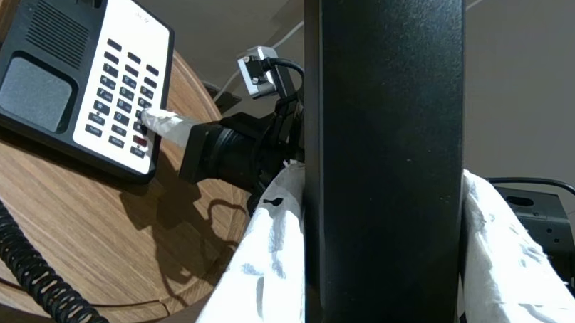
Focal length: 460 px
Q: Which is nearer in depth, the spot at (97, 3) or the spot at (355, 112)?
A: The spot at (355, 112).
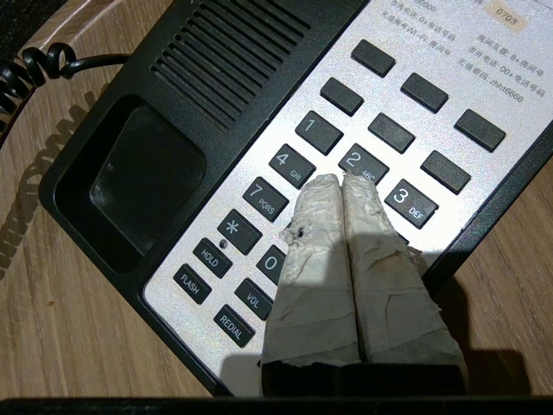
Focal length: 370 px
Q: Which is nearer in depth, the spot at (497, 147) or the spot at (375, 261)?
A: The spot at (375, 261).
